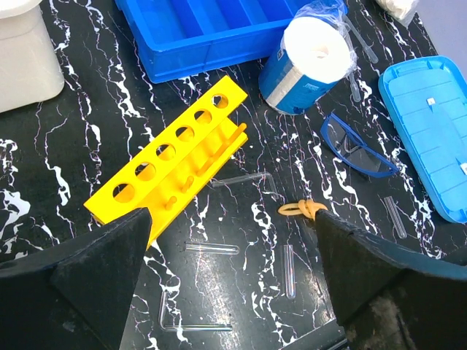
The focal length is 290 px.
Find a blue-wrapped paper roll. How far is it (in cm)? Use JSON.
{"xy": [311, 58], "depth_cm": 39.8}
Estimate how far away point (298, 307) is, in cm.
41.1
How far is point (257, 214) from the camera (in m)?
0.429
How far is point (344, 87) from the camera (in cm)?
54.5
